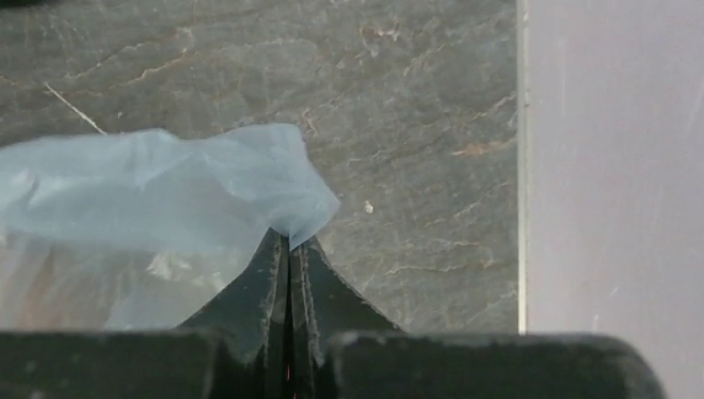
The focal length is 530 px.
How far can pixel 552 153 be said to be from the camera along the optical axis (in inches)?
19.96

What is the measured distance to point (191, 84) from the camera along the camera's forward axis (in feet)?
1.284

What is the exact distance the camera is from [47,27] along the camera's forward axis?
35.2cm

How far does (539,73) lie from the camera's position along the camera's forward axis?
51.6 centimetres

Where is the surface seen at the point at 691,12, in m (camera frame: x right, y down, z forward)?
(0.243, -0.135, 0.403)

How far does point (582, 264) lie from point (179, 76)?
37.7cm

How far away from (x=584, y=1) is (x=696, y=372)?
311 mm

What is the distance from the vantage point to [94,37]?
0.364 meters

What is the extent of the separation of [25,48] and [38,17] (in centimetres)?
2.4

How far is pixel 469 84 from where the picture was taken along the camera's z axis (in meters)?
0.486

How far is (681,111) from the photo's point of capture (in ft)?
1.344

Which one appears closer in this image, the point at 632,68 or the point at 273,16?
the point at 273,16

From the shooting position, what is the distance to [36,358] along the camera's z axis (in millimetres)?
31

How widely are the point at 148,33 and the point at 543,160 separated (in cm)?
36.2

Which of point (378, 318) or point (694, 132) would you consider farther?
point (694, 132)

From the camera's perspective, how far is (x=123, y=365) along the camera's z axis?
32mm

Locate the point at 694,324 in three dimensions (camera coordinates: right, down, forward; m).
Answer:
(0.239, 0.087, 0.402)

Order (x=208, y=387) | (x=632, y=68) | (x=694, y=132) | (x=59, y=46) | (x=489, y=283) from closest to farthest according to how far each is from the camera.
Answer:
(x=208, y=387)
(x=59, y=46)
(x=694, y=132)
(x=632, y=68)
(x=489, y=283)

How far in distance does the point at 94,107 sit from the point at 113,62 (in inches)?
1.45

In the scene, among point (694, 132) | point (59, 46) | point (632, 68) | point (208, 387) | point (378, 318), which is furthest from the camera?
point (632, 68)

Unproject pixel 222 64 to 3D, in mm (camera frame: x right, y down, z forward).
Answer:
(-101, -104, 400)

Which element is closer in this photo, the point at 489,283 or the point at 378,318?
the point at 378,318

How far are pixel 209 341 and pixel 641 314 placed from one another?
47.4cm
